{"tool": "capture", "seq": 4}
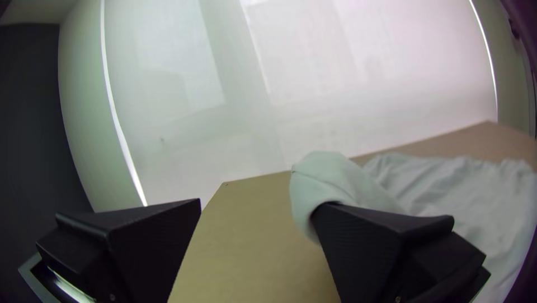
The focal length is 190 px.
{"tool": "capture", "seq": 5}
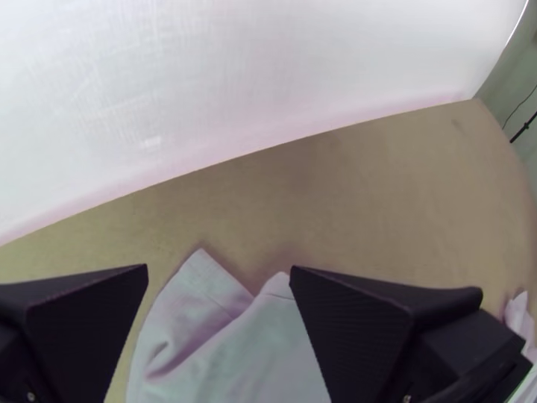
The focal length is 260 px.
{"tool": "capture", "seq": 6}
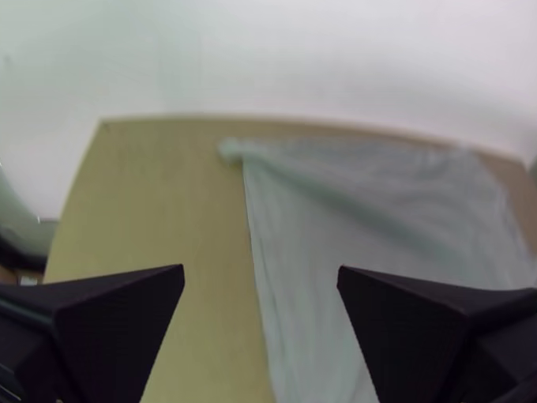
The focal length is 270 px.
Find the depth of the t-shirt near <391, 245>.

35 cm

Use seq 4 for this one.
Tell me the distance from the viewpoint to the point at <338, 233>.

7 cm

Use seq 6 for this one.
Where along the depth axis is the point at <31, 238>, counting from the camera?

77 cm

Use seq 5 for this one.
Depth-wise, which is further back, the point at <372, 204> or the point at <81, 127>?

the point at <372, 204>

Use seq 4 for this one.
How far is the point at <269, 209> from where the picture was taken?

39 cm

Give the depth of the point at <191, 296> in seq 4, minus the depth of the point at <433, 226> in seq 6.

-18 cm

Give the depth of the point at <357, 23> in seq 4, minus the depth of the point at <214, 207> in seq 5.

25 cm

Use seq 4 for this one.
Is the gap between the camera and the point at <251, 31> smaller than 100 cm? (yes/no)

yes

